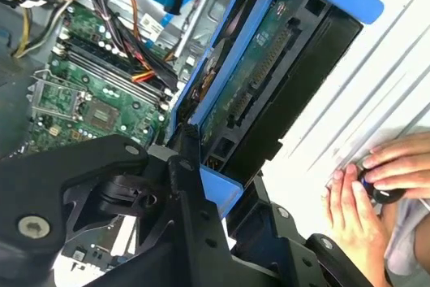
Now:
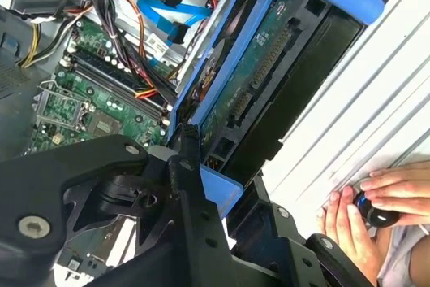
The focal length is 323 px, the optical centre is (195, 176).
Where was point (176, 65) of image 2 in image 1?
[171, 47]
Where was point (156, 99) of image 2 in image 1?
[154, 83]
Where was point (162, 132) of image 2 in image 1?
[161, 118]
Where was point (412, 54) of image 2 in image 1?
[411, 23]
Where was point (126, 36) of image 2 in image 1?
[120, 18]
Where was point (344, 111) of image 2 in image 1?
[344, 87]
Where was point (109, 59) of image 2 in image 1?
[103, 45]
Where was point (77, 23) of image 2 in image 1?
[68, 8]
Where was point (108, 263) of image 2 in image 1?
[113, 253]
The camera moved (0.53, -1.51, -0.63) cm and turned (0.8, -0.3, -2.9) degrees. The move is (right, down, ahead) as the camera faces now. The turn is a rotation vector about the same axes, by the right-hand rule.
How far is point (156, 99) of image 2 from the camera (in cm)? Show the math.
In image 1: (154, 83)
Lens distortion: small
With the camera's turn undone = (154, 83) rotated by (-0.8, 0.3, 2.9) degrees = (160, 86)
Shift in y = 86 - 99 = -13 px
Pixels from centre = 86 - 176 = -90 px
Depth = (focal length * move down - pixels from centre * move ahead) / shift = (323 * (-1.51) - (-90) * (-0.63)) / (-13) = (-487.73 - 56.7) / (-13) = -544.43 / (-13) = 41.9 cm
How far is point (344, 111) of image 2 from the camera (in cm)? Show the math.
In image 1: (344, 87)
Lens distortion: small
With the camera's turn undone = (344, 87) rotated by (-0.8, 0.3, 2.9) degrees = (350, 99)
Shift in y = 99 - 111 = -12 px
Pixels from centre = 99 - 176 = -77 px
Depth = (focal length * move down - pixels from centre * move ahead) / shift = (323 * (-1.51) - (-77) * (-0.63)) / (-12) = (-487.73 - 48.51) / (-12) = -536.24 / (-12) = 44.7 cm
